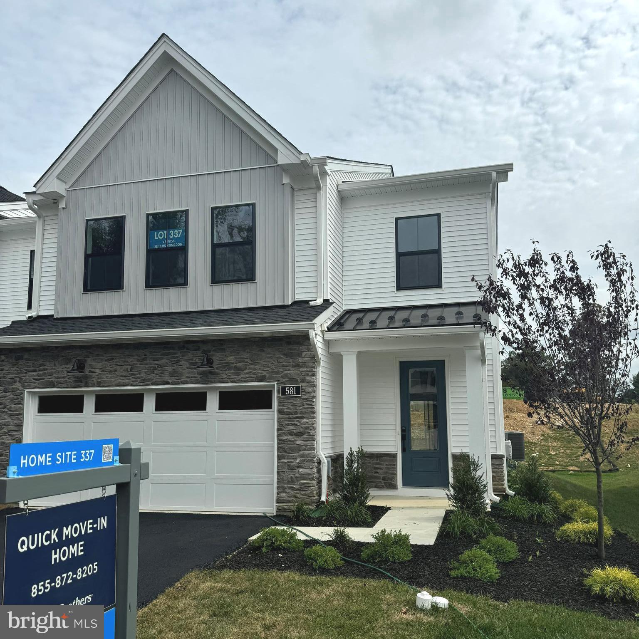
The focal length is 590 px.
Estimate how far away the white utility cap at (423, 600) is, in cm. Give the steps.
Opposite edges: (424, 591), (424, 609)
True size ≈ 16.6 cm
Size in the image = 609 - 591 = 18 px
Distance = focal length * true size / size in the image = 590 * 16.6 / 18 = 544.1 cm
